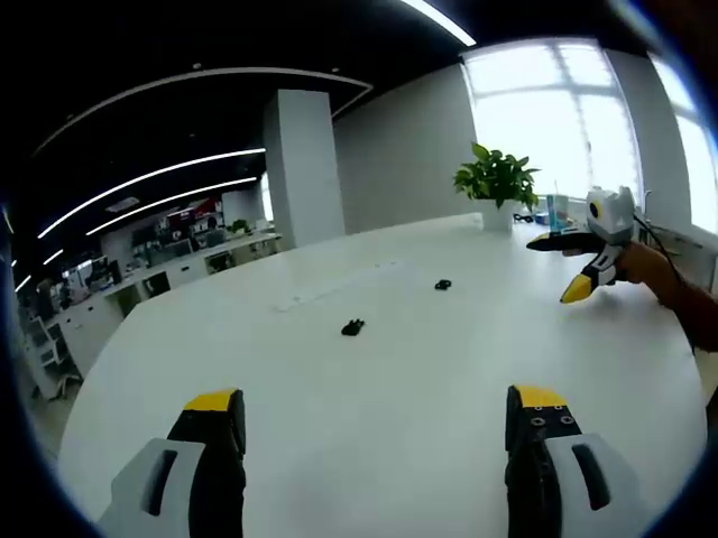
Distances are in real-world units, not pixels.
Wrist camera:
how far apart the spot at pixel x=232, y=323 and the spot at pixel x=495, y=414
Answer in a sentence. The segment joining the spot at pixel x=232, y=323 and the spot at pixel x=495, y=414 has a length of 36.5 cm.
In terms of distance to the camera, which is greater: the spot at pixel x=232, y=323 or the spot at pixel x=278, y=390? Answer in a sentence. Of the pair the spot at pixel x=232, y=323 and the spot at pixel x=278, y=390, the one farther out is the spot at pixel x=232, y=323.
Any idea how far the spot at pixel x=463, y=283 is from the spot at pixel x=168, y=268? Answer in a sentence. The segment joining the spot at pixel x=463, y=283 and the spot at pixel x=168, y=268 has a length of 217.3 cm.
Looking at this photo, would you say the spot at pixel x=495, y=414 is nearer to the camera than the spot at pixel x=168, y=268? Answer yes or no. Yes.
farther from camera: the spot at pixel x=451, y=478 or the spot at pixel x=463, y=283? Answer in a sentence. Depth comparison of the spot at pixel x=451, y=478 and the spot at pixel x=463, y=283: the farther is the spot at pixel x=463, y=283.
So how far away from us is the spot at pixel x=276, y=327 in this picture? Answer in a sentence. The photo places the spot at pixel x=276, y=327 at a depth of 30.4 cm.
Measure the spot at pixel x=451, y=478 to the spot at pixel x=278, y=390, straight line. Answer in a sentence. The straight-line distance between the spot at pixel x=451, y=478 and the spot at pixel x=278, y=390 is 15.1 cm.
